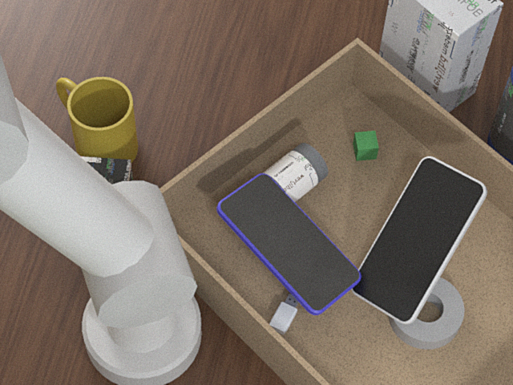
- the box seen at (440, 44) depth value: 115.3 centimetres
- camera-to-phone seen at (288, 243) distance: 111.5 centimetres
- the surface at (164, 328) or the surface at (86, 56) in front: the surface at (164, 328)
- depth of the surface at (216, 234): 117.3 centimetres
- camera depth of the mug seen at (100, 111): 121.9 centimetres
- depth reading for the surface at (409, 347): 111.5 centimetres
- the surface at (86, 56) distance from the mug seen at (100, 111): 9.8 centimetres
